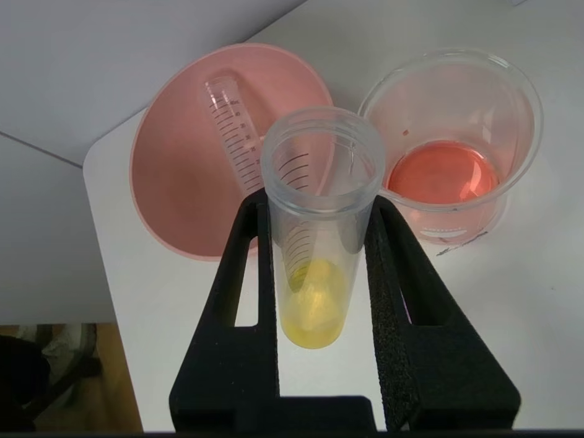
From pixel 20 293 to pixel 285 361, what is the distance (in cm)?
55.7

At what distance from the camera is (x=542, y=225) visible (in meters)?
0.25

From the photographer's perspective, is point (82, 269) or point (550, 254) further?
point (82, 269)

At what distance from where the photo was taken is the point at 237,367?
0.235ft

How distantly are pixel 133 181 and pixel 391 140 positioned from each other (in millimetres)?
176

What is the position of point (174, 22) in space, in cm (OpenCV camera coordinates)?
(-9.6, -16.1, 32.3)

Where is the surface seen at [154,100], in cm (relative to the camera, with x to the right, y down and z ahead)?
(-9.9, -8.6, 28.5)

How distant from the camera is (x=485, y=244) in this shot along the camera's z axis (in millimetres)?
262

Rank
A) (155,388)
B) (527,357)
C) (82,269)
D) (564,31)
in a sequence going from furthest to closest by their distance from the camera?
1. (82,269)
2. (155,388)
3. (564,31)
4. (527,357)

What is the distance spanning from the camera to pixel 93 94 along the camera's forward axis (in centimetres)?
35.3

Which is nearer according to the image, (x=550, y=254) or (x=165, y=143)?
(x=550, y=254)

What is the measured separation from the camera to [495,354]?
24.7 centimetres

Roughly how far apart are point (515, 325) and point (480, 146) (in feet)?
0.38

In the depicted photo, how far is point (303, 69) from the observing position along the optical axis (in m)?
0.25

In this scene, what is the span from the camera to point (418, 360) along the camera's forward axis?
7.2 cm

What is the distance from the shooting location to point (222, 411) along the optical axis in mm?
65

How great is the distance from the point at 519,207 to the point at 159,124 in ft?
0.84
